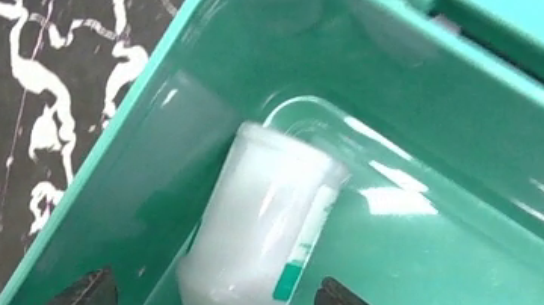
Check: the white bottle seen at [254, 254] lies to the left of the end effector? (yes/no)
no
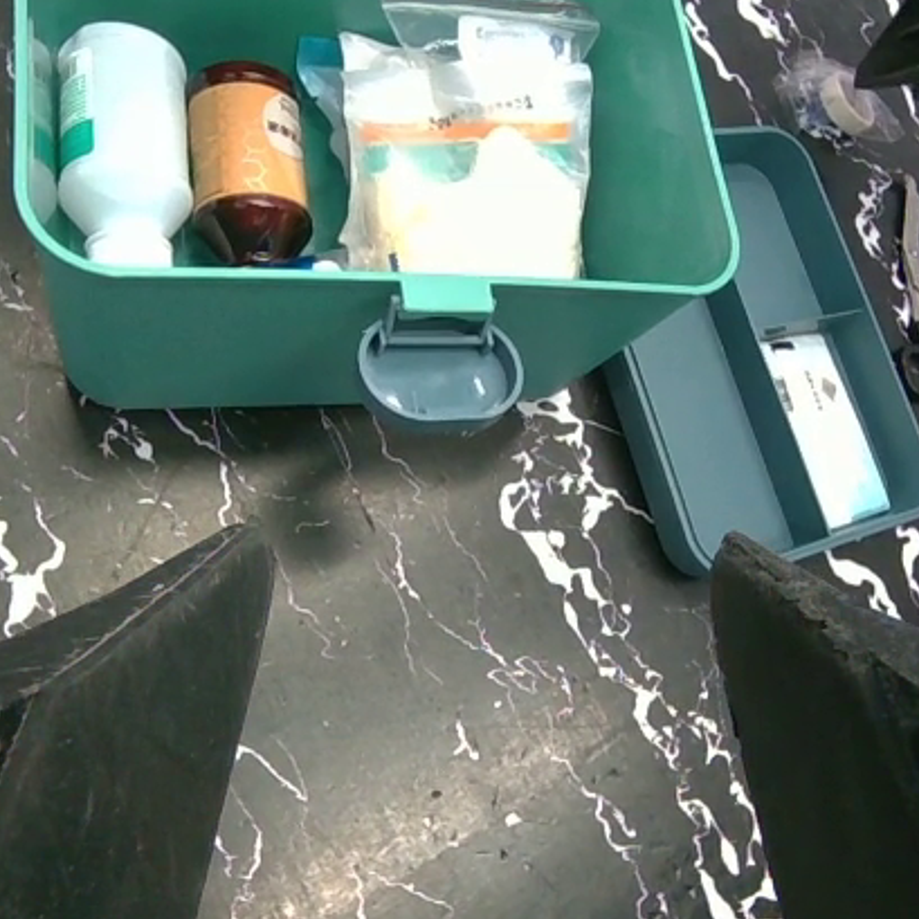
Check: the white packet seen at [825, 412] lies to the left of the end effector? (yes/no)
no
